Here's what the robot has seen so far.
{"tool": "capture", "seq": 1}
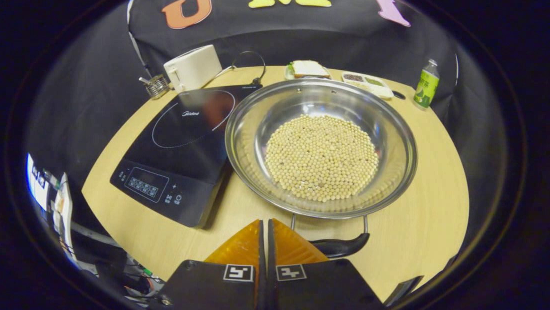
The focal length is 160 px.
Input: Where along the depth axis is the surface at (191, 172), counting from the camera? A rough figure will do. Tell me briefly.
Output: 208 mm or so.
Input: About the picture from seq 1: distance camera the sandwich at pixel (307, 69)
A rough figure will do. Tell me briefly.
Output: 443 mm, roughly.
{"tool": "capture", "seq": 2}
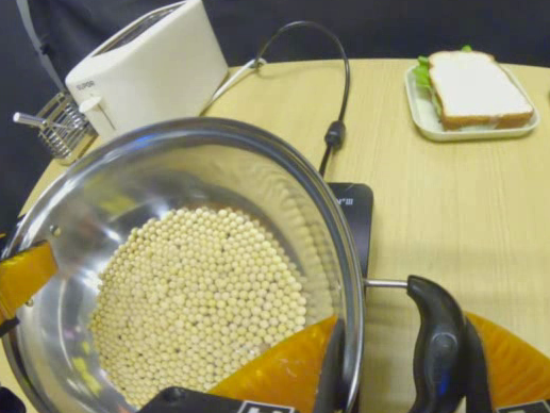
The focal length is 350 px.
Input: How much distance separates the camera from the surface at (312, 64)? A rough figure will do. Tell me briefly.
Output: Estimated at 486 mm.
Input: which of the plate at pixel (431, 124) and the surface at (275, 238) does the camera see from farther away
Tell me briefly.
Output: Probably the plate at pixel (431, 124).
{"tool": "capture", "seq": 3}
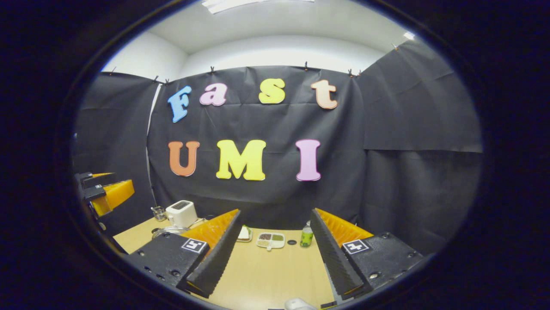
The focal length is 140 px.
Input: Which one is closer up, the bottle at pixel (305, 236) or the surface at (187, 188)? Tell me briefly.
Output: The bottle at pixel (305, 236), I think.
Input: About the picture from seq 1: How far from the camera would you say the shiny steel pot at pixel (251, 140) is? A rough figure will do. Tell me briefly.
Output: It's about 258 mm away.
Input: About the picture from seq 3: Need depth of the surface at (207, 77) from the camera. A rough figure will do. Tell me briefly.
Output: About 895 mm from the camera.
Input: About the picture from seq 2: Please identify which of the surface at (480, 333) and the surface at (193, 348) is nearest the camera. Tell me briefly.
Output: The surface at (480, 333), I think.
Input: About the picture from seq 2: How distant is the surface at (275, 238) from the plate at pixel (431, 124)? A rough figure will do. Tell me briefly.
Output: Around 238 mm, point to point.
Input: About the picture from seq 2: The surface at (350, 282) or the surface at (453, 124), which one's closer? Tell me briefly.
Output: the surface at (350, 282)
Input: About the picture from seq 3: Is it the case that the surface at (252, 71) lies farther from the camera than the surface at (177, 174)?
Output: Yes.
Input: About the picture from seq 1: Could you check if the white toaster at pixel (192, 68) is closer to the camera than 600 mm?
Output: Yes.
